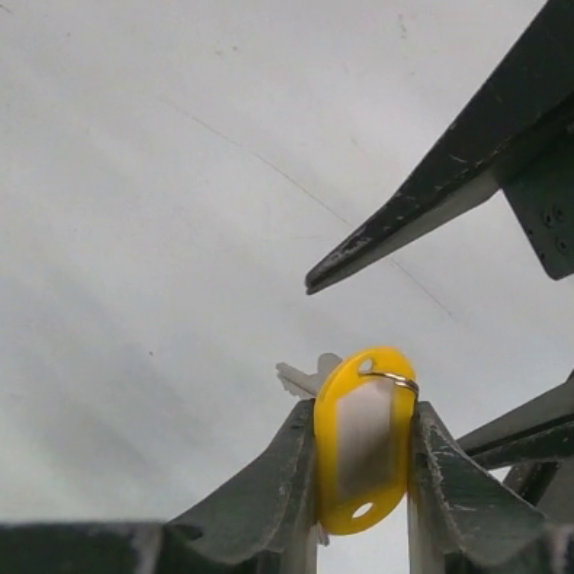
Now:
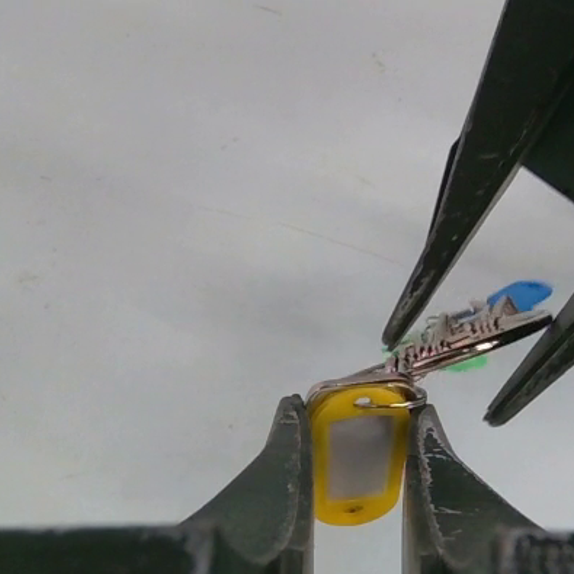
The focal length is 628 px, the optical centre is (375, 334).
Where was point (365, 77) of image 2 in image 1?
[385, 36]
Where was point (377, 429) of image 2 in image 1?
on the gripper
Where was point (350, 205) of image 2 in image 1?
[335, 163]
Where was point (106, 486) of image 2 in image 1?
out of view
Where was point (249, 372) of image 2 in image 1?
[184, 302]
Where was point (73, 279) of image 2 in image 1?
[9, 136]
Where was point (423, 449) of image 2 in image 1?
on the gripper
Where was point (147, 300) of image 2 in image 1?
[91, 188]
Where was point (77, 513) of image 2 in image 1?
out of view
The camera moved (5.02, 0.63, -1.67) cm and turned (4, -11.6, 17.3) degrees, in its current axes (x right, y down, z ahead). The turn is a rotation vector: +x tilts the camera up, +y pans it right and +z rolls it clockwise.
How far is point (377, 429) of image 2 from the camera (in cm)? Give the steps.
In image 1: it moves with the camera, so can't triangulate
Depth ~ 11.9 cm
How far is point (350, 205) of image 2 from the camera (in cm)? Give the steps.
In image 1: (335, 163)
Lens distortion: small
With the camera's turn undone = (335, 163) rotated by (-4, 11.6, -17.3) degrees = (418, 209)
Parallax in x = 418 - 350 = 68 px
Pixels from centre = 418 - 375 = 43 px
Depth = (focal length * move right - pixels from centre * move ahead) / parallax = (628 * 5.02 - 43 * (-1.67)) / 68 = (3152.56 - (-71.81)) / 68 = 3224.37 / 68 = 47.4 cm
